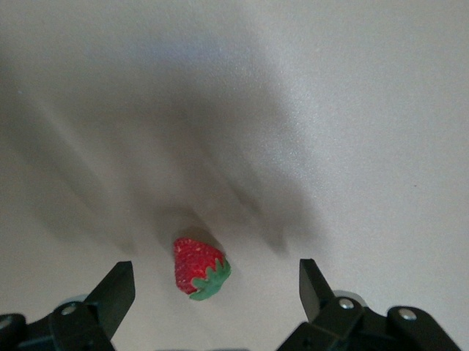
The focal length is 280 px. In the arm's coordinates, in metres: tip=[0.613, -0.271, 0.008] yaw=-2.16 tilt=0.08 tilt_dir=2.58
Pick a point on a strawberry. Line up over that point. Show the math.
Strawberry: at (202, 268)
Going straight down, the gripper lands at: (217, 279)
Gap right in the picture ≈ -0.007 m
Gap up in the picture ≈ 0.011 m
Picture right, in the arm's axes = (cos(yaw), sin(yaw)) = (cos(-2.16), sin(-2.16)) = (-0.556, -0.831)
Picture up, in the arm's axes = (-sin(yaw), cos(yaw)) = (0.831, -0.556)
Move = gap right * picture right + gap up * picture up = -0.007 * (-0.556, -0.831) + 0.011 * (0.831, -0.556) = (0.013, 0.000) m
Target = tip + move = (0.613, -0.271) + (0.013, 0.000) = (0.626, -0.271) m
Distance to move = sqrt(0.013^2 + 0.000^2) = 0.013 m
Already lined up (within 0.02 m)? 0.013 < 0.02, so yes
